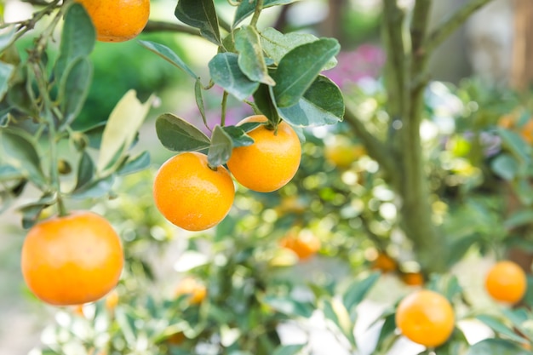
[INFO] the green leaf at 121,130 measured length (centimetres): 4.7
[INFO] distance from camera to the green leaf at 121,130 (centimetres): 49.4
